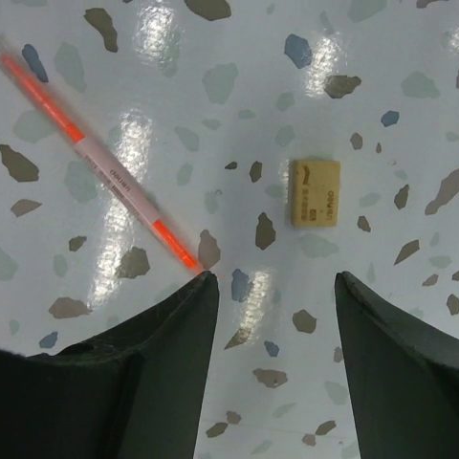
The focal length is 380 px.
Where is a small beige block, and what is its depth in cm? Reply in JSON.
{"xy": [316, 194], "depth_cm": 18.3}
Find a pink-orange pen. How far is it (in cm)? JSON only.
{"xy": [94, 163], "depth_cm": 17.0}
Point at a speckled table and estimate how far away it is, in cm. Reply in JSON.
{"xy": [424, 115], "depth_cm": 19.4}
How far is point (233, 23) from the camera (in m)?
0.171
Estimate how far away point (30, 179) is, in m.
0.176
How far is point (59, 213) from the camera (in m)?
0.181
